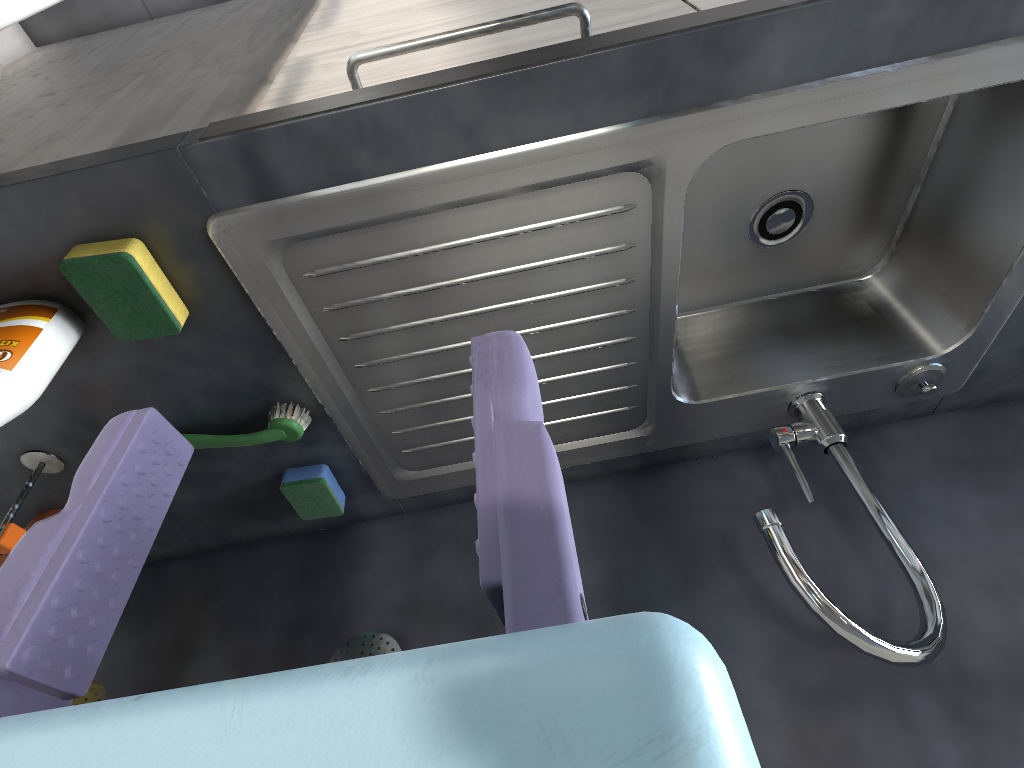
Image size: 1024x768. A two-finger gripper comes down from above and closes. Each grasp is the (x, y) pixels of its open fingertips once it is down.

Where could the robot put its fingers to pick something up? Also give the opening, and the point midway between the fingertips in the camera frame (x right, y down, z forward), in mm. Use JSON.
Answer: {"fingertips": [[279, 479], [332, 467]], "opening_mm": 82, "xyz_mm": [-297, 129, 772]}

